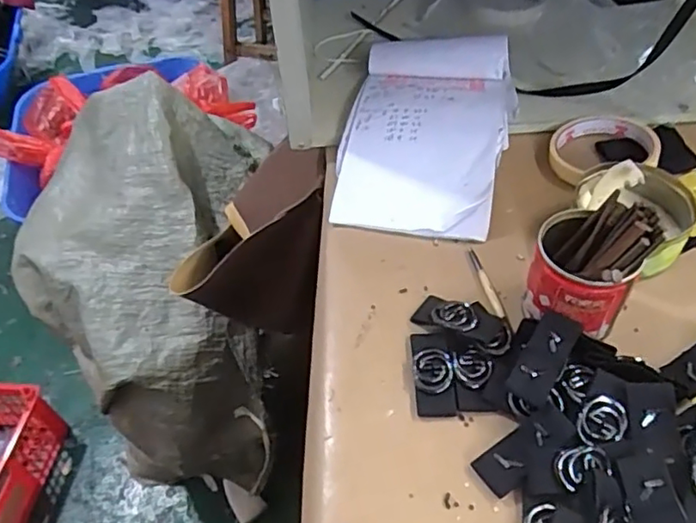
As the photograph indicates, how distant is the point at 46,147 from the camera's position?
5.186 feet

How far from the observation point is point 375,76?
609 millimetres

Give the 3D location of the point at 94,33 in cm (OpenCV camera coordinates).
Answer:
(-104.0, -93.1, 246.9)

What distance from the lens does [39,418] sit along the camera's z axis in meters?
1.154

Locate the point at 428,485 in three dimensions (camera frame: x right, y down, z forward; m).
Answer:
(0.047, 0.132, 0.354)

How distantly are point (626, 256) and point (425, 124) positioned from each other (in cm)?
24.3

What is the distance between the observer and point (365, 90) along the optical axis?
59.1 centimetres

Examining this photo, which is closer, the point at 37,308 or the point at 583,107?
the point at 583,107

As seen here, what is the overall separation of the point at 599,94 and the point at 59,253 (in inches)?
30.25

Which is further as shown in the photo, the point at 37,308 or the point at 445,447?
the point at 37,308

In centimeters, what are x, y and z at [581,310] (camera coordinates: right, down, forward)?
(14.8, 3.1, 38.2)

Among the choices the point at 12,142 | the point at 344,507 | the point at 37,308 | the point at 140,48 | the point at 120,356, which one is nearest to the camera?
the point at 344,507

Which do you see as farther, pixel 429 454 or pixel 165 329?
pixel 165 329

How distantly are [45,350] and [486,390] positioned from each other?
4.013ft

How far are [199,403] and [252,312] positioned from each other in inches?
7.56

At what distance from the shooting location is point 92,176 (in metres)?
0.979

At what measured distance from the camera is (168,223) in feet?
2.933

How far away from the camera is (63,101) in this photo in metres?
1.585

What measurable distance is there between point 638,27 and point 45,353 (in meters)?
1.279

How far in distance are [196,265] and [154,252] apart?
228 mm

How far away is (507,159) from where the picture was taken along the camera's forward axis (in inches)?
21.25

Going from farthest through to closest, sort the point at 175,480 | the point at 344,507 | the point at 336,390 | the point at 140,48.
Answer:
1. the point at 140,48
2. the point at 175,480
3. the point at 336,390
4. the point at 344,507

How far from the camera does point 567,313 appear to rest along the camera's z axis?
388mm
